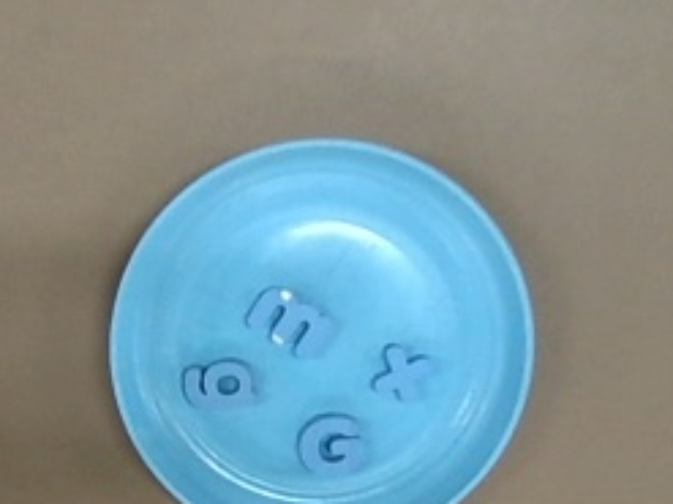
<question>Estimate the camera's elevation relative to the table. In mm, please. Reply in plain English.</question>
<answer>The camera is at 506 mm.</answer>
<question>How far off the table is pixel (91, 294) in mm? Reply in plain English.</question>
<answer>Its height is 0 mm.</answer>
